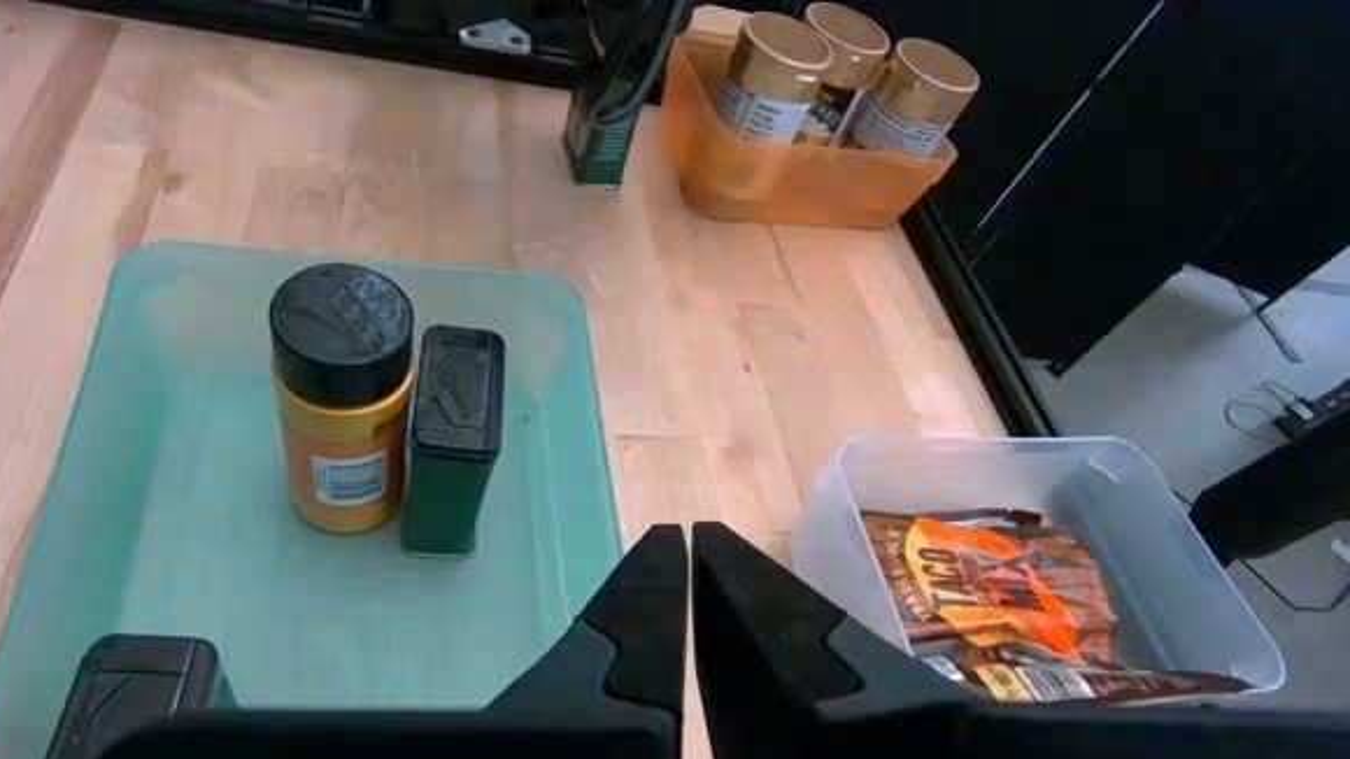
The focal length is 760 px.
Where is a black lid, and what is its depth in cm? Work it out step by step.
Pixel: (338, 306)
Edges: (340, 264), (340, 406)
Span in pixels = 406 - 264 = 142 px
Actual span ~ 4.9 cm
Depth = focal length * actual span / span in pixels = 760 * 4.9 / 142 = 26.2 cm
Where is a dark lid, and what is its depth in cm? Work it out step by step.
Pixel: (462, 357)
Edges: (418, 388), (501, 396)
Span in pixels = sqrt((501 - 418)**2 + (396 - 388)**2) = 83 px
Actual span ~ 2.9 cm
Depth = focal length * actual span / span in pixels = 760 * 2.9 / 83 = 26.6 cm
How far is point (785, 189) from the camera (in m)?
0.50
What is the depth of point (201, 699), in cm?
19.5
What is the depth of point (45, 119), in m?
0.41
